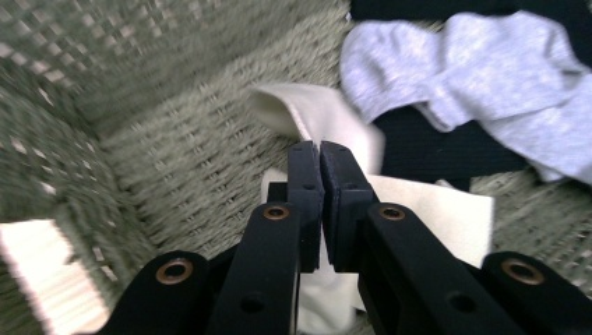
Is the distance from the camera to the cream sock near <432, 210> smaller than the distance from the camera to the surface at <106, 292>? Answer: no
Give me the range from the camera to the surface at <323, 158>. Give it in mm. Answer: about 113 mm
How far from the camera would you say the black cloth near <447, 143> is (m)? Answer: about 0.182 m
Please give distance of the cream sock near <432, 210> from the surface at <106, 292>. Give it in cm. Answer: about 16.1 cm
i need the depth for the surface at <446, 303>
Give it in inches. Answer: about 2.0 in
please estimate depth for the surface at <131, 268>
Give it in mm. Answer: about 145 mm
